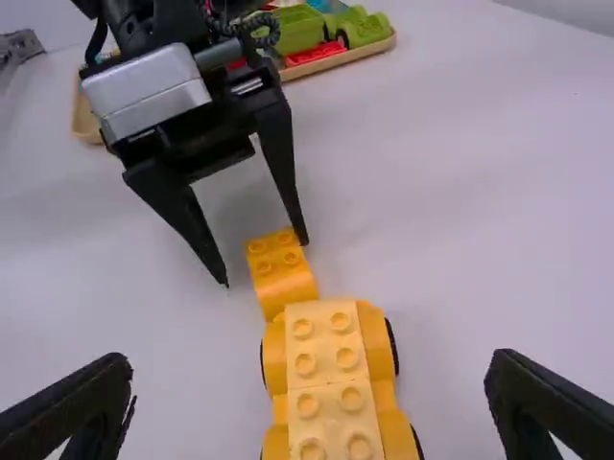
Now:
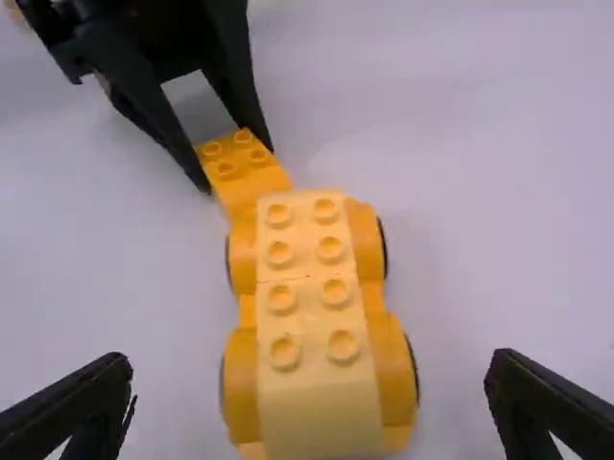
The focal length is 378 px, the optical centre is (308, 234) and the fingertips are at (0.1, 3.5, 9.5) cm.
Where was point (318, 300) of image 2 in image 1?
[337, 406]
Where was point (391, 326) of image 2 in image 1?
[402, 423]
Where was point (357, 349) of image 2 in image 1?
[371, 451]
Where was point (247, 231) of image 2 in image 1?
[278, 335]
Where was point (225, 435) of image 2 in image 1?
out of view
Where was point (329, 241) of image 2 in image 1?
[345, 351]
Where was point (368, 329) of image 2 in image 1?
[380, 432]
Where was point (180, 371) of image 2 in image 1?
out of view
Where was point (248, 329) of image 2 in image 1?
[282, 427]
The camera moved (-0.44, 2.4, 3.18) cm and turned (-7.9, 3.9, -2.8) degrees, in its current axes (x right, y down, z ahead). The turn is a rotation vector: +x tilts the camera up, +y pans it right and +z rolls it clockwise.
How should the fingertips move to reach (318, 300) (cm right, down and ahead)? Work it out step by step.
Same point in image 1: (337, 406)
Lens distortion: small
With the camera's turn undone = (337, 406) rotated by (7.9, -3.9, 2.8) degrees = (304, 347)
Disparity in y = 347 - 300 = 47 px
Pixels from centre = 347 - 234 = 113 px
Depth = (focal length * move down - pixels from centre * move ahead) / disparity = (378 * 2.4 - 113 * 3.18) / 47 = (907.2 - 359.34) / 47 = 547.86 / 47 = 11.7 cm
Right of the camera = (x - centre x) * depth / focal length = (318 - 308) * 11.7 / 378 = 0.3 cm
Down from the camera = (y - centre y) * depth / focal length = (300 - 234) * 11.7 / 378 = 2.0 cm
Offset = (right, down, depth) - fingertips = (0.3, 2.0, 11.7) - (0.1, 3.5, 9.5) = (0.2, -1.5, 2.2) cm
If I closed now, would that point be between the fingertips? no
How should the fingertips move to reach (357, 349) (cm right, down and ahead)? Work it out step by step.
Same point in image 1: (371, 451)
Lens distortion: small, but the shift is too small to rely on once the turn is undone
Depth by eye: about 10.3 cm
Right of the camera = (x - centre x) * depth / focal length = (357 - 308) * 10.3 / 378 = 1.3 cm
Down from the camera = (y - centre y) * depth / focal length = (349 - 234) * 10.3 / 378 = 3.1 cm
Offset = (right, down, depth) - fingertips = (1.3, 3.1, 10.3) - (0.1, 3.5, 9.5) = (1.2, -0.4, 0.8) cm
If I closed now, would that point be between the fingertips? maybe
